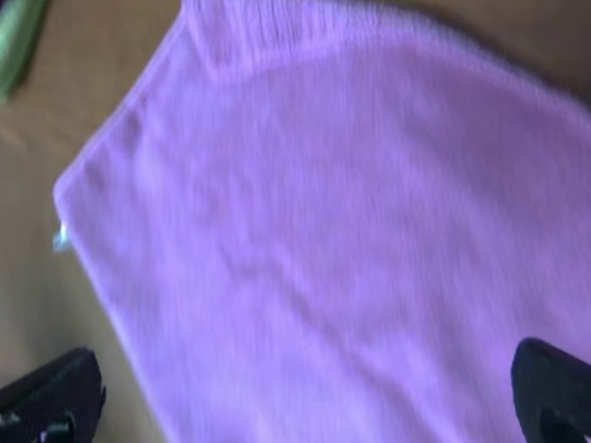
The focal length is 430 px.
Q: Is the gap between the fingertips and the soft lilac cloth seen at [354, 210] smaller than 9 cm? Answer yes or no.
A: no
